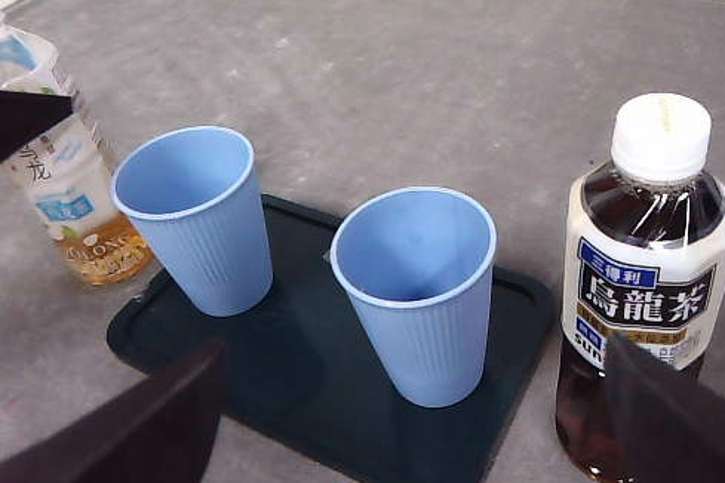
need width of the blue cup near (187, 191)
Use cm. Approximately 7.4 cm.
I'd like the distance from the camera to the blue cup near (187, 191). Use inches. It's about 17.2 in away.
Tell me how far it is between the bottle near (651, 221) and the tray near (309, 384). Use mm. They're about 242 mm apart.
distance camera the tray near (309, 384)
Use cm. That's 39.8 cm.
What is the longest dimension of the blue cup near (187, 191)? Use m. Around 0.119 m, longest side.
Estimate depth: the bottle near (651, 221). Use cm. 23.5 cm from the camera.
